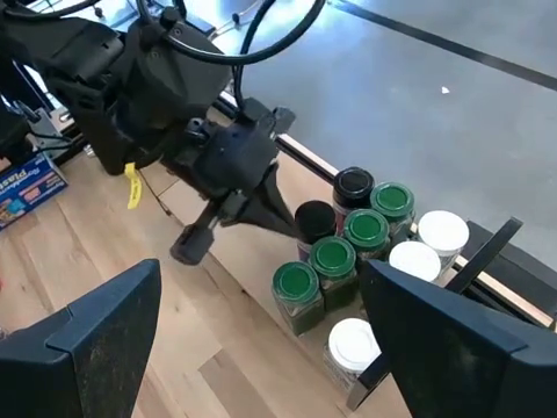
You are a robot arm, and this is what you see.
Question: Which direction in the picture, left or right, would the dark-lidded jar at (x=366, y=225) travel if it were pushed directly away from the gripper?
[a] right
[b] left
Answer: a

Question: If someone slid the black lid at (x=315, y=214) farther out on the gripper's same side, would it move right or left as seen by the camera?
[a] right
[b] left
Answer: a

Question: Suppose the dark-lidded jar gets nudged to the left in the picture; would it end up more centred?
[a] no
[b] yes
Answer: b

